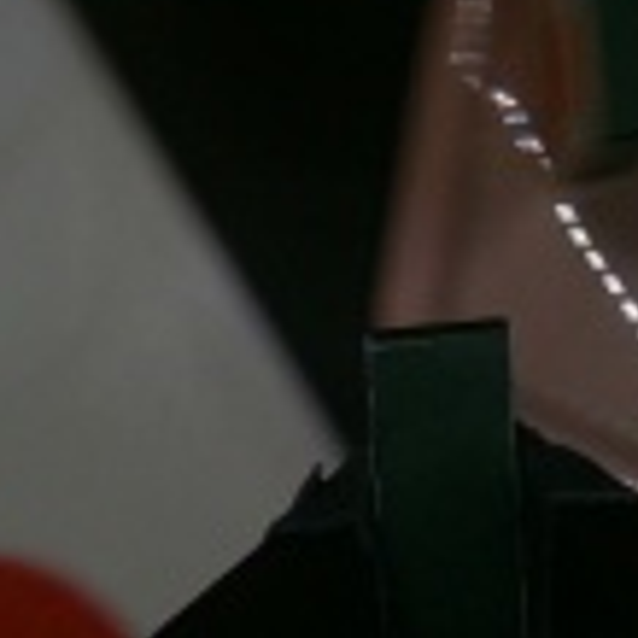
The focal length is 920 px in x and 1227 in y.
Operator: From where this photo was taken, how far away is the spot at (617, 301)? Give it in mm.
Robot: I'd say 240 mm.
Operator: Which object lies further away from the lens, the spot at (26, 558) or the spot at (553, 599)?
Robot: That would be the spot at (26, 558).
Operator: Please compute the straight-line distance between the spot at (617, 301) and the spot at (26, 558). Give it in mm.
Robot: I'd say 164 mm.
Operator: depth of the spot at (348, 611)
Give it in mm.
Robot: I'd say 104 mm.
